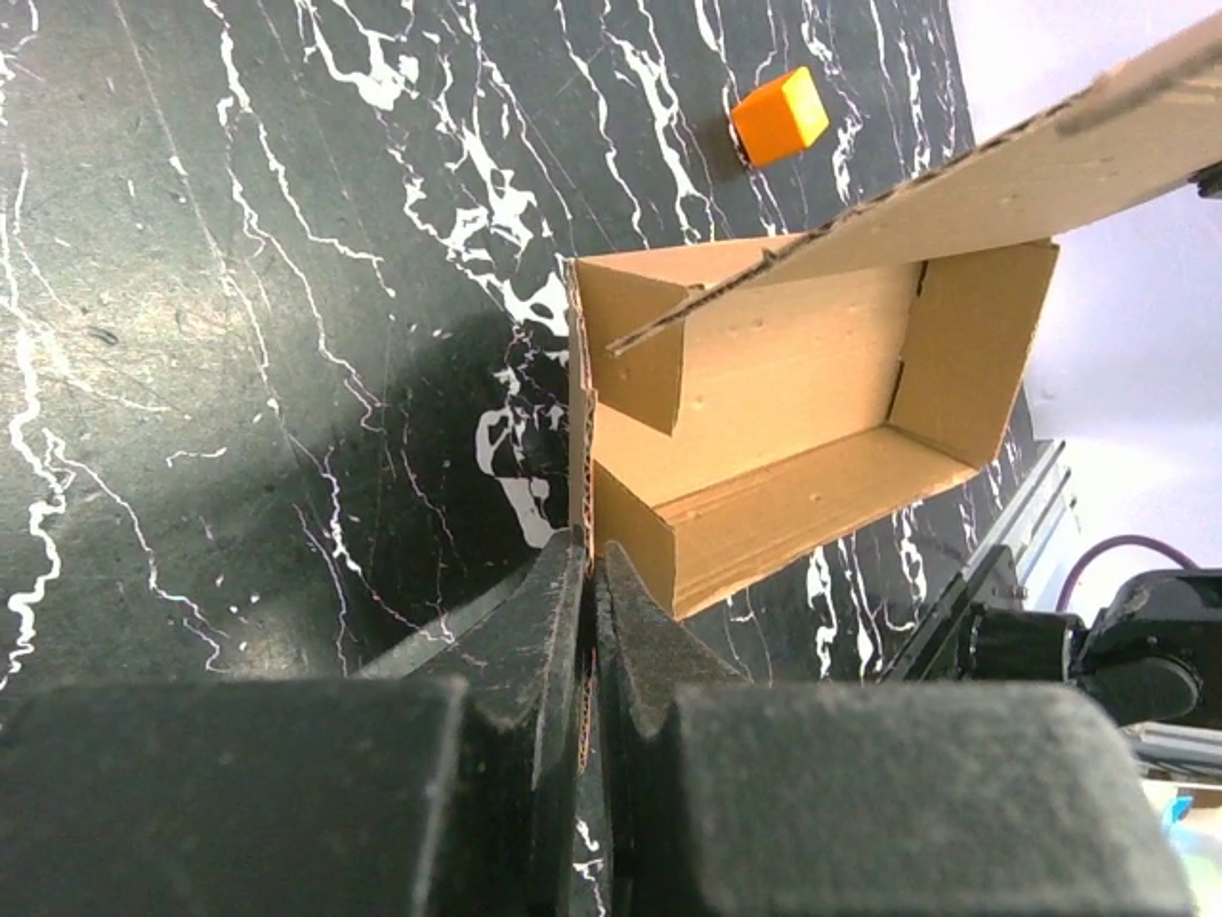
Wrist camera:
Is the orange block near (778, 119) too wide to be grasped by fingers that can open only to 0.09 metres? (Y/N)

N

Say whether the orange block near (778, 119) appears up or down from the box near (783, 390) in the image.

up

